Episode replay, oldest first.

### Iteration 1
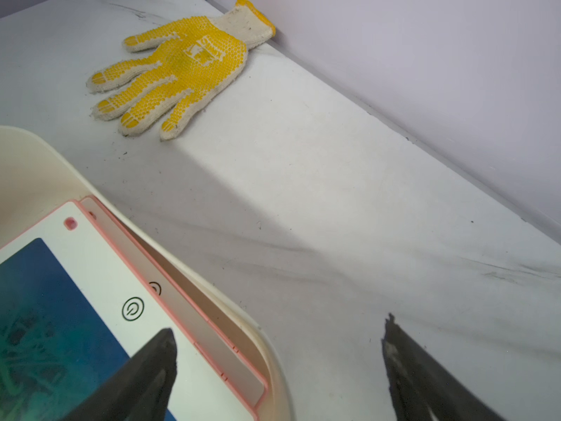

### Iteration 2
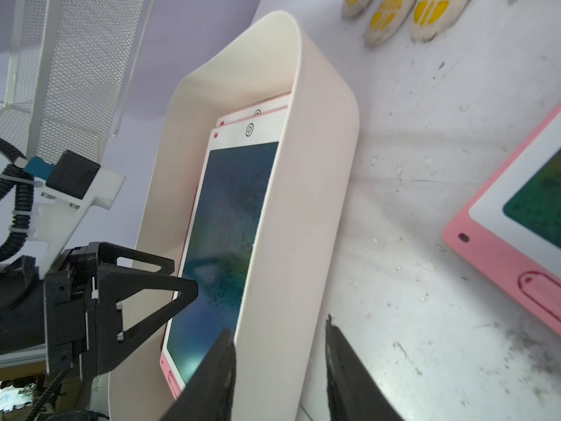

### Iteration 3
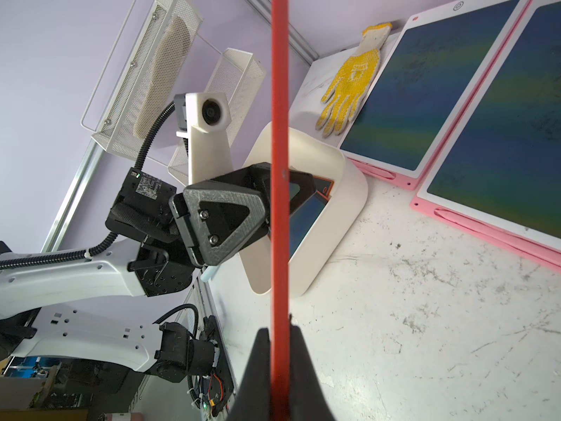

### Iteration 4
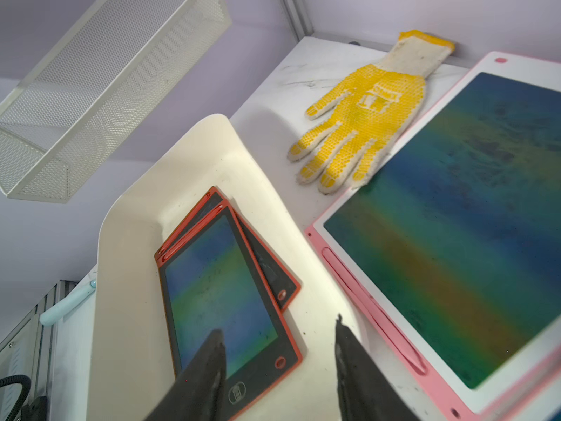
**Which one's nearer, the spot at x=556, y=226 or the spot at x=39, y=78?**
The spot at x=556, y=226.

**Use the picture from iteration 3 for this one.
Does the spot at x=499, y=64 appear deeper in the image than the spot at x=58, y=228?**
No.

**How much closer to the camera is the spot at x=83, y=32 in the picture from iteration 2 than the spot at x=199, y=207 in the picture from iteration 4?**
178 mm.

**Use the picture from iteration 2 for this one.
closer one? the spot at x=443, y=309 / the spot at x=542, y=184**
The spot at x=542, y=184.

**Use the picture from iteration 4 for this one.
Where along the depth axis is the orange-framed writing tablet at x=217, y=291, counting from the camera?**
~290 mm.

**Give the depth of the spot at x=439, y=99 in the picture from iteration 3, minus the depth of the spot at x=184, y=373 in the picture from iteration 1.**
197 mm.

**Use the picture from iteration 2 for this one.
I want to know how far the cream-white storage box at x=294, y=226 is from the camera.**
~128 mm.

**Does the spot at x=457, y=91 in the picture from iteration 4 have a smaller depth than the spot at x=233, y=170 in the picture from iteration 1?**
No.

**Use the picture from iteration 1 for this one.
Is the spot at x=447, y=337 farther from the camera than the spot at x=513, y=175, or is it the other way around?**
The spot at x=513, y=175.

